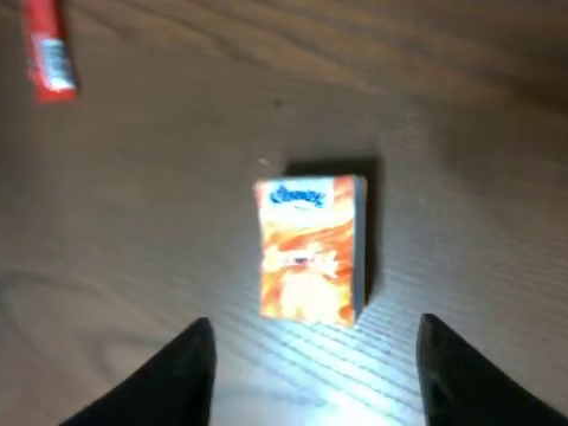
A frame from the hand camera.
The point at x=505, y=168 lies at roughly eighteen centimetres from the camera.
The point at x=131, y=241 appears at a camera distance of twenty-seven centimetres.
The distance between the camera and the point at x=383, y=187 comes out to twenty centimetres.
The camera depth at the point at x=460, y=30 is eighteen centimetres.
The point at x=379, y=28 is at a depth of nineteen centimetres.
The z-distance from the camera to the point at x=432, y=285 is nineteen centimetres.
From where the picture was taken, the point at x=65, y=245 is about thirty centimetres away.
